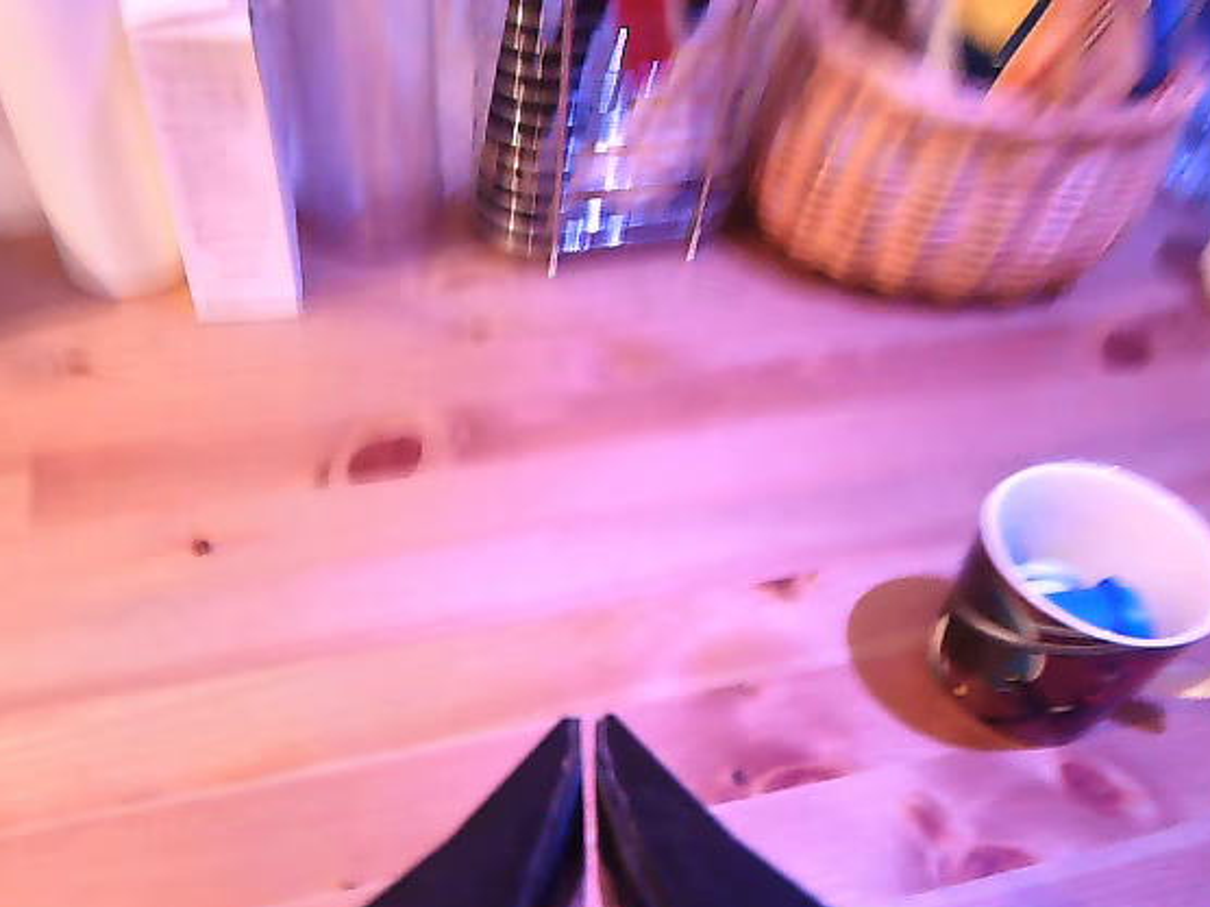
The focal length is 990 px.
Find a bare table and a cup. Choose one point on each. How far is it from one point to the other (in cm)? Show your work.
Bare table: at (279, 631), depth ≈ 39.8 cm
Cup: at (1010, 653), depth ≈ 34.8 cm
Difference in the image plane ≈ 26.9 cm
Depth difference = 39.8 - 34.8 = 5.0 cm
Distance = √(difference in the image plane² + depth difference²) = √(26.9² + 5.0²) = 27.4 cm
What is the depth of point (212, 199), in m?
0.469
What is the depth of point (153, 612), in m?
0.401
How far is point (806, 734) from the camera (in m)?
0.380
